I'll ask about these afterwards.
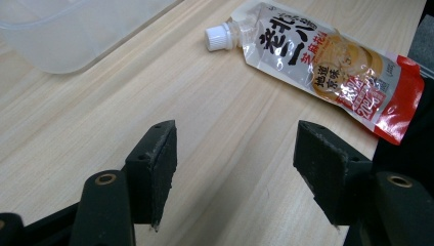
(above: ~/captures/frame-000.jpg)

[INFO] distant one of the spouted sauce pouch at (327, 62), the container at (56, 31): the spouted sauce pouch
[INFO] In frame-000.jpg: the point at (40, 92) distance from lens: 152 mm
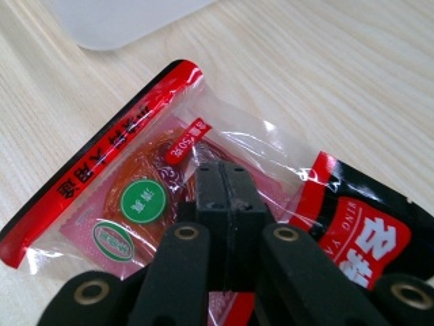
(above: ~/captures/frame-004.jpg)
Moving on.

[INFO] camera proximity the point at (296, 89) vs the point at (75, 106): the point at (75, 106)
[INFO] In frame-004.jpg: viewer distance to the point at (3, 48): 152 mm
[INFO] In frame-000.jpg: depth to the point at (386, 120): 160 mm
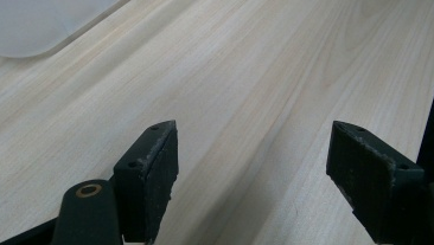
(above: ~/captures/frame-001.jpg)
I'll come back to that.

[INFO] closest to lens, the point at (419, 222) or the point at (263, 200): the point at (419, 222)
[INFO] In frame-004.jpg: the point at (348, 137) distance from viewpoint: 164 mm
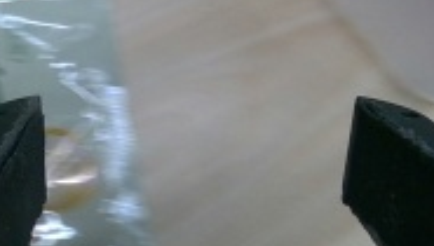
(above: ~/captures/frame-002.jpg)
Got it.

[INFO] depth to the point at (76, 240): 159 mm
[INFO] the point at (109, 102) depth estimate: 184 mm
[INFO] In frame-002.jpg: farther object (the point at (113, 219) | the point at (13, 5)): the point at (13, 5)
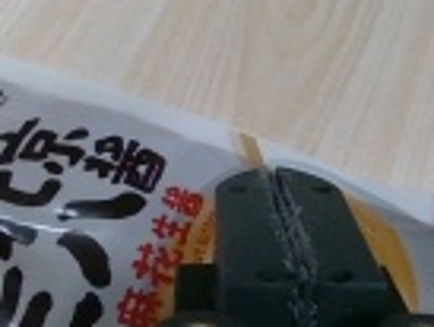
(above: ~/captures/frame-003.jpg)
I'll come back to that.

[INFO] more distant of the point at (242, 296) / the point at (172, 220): the point at (172, 220)
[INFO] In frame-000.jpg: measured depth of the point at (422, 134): 254 mm
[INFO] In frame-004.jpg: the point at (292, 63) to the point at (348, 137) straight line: 54 mm
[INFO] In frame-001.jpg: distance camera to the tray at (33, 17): 121 mm
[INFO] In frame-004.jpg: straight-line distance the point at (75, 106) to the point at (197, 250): 117 mm
